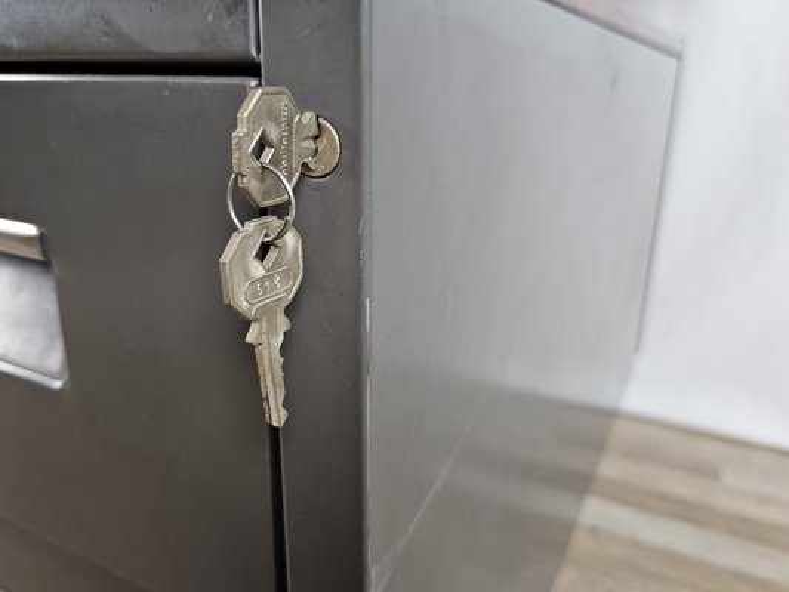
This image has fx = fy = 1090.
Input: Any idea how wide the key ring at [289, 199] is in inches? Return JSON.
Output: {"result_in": 0.6}
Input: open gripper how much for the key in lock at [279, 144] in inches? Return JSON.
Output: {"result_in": 0.9}
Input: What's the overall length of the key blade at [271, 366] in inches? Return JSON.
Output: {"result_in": 1.1}
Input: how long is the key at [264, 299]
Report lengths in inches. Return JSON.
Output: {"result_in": 1.8}
